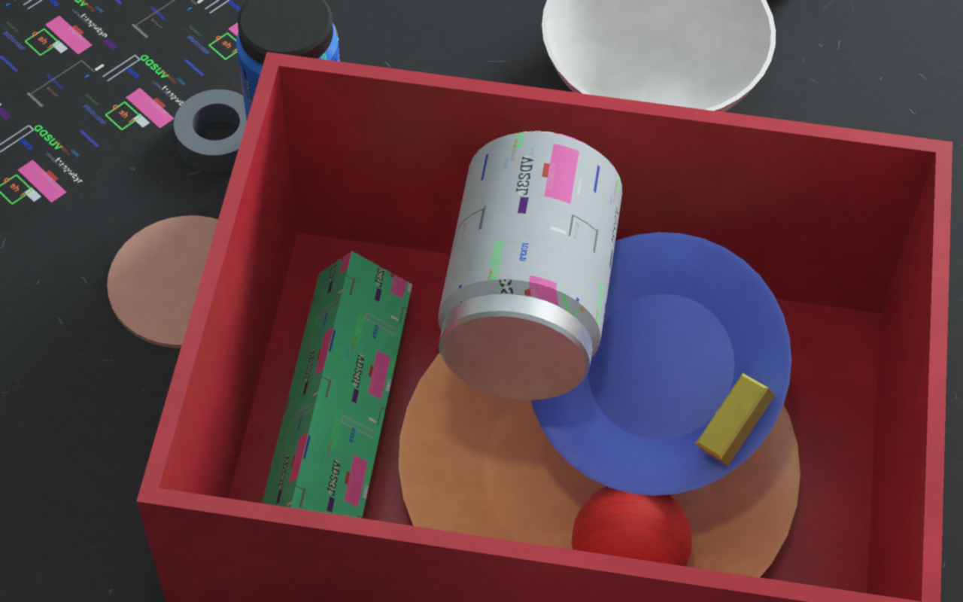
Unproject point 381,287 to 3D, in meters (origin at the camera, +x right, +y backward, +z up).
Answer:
(-0.062, -1.181, 0.008)

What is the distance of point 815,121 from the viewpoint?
1.317m

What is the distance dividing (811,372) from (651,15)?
30.5 centimetres

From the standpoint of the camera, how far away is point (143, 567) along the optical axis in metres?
1.123

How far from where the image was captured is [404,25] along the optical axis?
1.360 m

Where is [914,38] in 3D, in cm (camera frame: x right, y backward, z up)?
(30.8, -136.1, 18.7)

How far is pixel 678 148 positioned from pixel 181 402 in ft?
1.094

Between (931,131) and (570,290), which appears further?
(931,131)

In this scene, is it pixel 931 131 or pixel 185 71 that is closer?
pixel 931 131

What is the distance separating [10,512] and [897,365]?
53.4cm

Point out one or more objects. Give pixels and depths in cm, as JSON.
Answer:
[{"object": "plate", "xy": [669, 366], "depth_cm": 109.5}, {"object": "jar", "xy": [530, 266], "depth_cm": 100.6}]

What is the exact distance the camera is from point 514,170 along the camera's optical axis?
104.6cm

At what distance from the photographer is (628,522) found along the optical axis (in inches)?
41.70

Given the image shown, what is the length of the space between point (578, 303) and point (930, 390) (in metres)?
0.189

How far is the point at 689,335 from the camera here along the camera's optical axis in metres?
1.096

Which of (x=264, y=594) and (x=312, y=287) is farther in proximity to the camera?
(x=312, y=287)

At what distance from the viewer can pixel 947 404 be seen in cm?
119.3

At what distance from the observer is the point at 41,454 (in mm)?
1164
